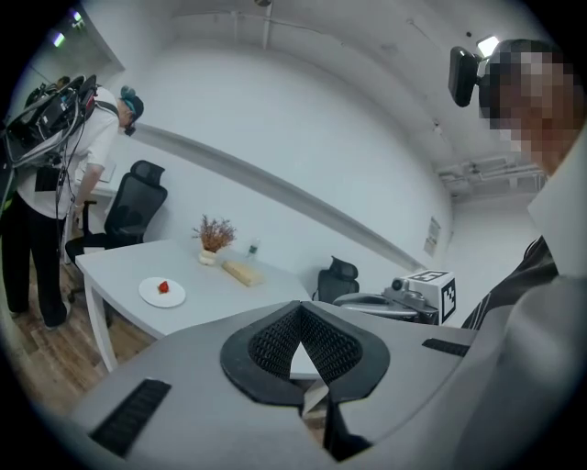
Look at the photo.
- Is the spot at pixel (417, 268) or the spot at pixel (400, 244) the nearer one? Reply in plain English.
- The spot at pixel (400, 244) is closer.
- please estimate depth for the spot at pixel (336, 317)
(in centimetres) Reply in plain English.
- It's roughly 8.4 centimetres from the lens.
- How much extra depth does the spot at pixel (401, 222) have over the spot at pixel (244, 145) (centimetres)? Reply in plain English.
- It's 39.6 centimetres farther away.
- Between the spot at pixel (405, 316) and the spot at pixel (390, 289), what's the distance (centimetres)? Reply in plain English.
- It's about 6.6 centimetres.
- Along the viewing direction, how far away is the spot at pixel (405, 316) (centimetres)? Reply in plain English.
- The spot at pixel (405, 316) sits about 13.0 centimetres away.
